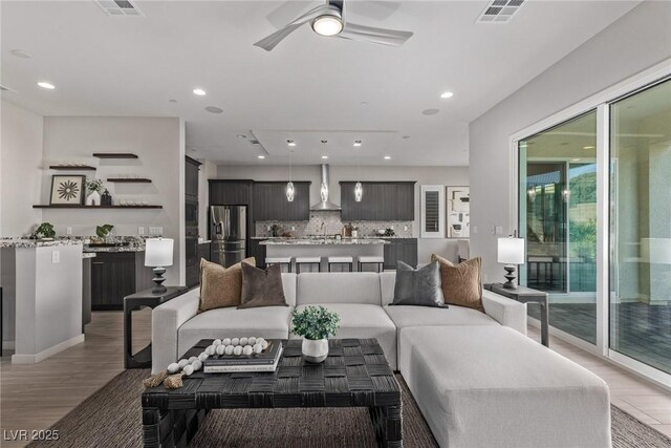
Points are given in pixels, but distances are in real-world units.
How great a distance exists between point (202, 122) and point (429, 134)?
3980mm

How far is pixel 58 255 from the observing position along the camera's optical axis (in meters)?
3.39

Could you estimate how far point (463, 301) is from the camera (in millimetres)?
3100

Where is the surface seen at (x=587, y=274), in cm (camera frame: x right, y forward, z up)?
(252, 343, -50)

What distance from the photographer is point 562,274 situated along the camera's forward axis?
151 inches

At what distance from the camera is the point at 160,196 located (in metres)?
5.27

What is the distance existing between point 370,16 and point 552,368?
2.78 metres

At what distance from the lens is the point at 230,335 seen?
2.61 metres

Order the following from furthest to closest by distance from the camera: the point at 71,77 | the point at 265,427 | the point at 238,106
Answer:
the point at 238,106
the point at 71,77
the point at 265,427

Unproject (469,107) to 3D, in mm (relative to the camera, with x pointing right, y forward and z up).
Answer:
(1912, 4906, 1665)

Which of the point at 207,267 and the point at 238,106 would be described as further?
the point at 238,106

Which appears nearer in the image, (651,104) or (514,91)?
(651,104)

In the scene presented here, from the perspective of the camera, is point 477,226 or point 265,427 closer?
point 265,427

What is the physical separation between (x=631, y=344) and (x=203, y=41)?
460 centimetres

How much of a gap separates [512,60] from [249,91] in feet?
9.83

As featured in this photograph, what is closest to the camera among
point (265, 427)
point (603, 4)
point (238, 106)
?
point (265, 427)

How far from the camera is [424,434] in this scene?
2002 millimetres

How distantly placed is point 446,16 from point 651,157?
202 cm

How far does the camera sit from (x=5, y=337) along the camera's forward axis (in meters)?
3.28

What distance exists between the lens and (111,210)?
529cm

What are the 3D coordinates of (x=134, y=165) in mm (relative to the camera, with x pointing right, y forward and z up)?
(-3080, 5262, 901)

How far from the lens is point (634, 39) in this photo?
2.72 m

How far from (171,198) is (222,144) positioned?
2.12 metres
